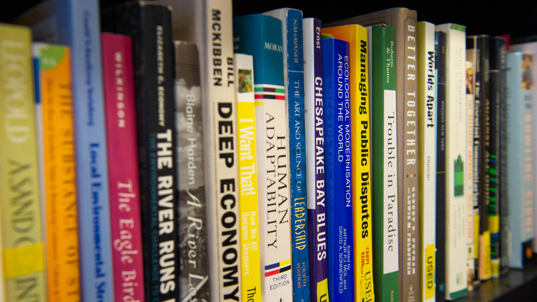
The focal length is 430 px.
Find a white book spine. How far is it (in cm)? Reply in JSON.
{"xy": [454, 160], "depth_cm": 36.2}
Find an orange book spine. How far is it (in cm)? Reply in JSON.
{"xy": [57, 170], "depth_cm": 21.4}
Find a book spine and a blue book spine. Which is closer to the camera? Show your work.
Book spine: pixel (153, 139), depth: about 23.1 cm
Blue book spine: pixel (519, 154), depth: about 42.1 cm
Comparison: 23.1 < 42.1
Closer: book spine
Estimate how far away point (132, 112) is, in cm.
23.2
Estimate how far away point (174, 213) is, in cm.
23.9
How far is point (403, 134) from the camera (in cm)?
33.0
